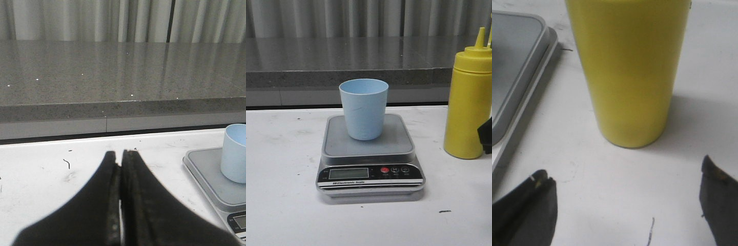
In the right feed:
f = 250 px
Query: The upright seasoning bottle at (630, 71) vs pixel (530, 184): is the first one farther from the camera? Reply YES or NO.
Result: YES
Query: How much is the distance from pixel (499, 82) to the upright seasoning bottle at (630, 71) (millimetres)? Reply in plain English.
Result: The upright seasoning bottle at (630, 71) lies at a distance from pixel (499, 82) of about 133 mm.
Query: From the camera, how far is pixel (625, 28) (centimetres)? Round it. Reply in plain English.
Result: The depth of pixel (625, 28) is 11 cm.
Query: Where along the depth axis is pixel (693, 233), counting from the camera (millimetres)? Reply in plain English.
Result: The distance from the camera to pixel (693, 233) is 178 mm.
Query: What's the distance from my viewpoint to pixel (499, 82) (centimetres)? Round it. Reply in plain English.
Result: Pixel (499, 82) lies at roughly 22 cm from the camera.
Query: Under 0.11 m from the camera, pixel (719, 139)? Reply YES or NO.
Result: NO
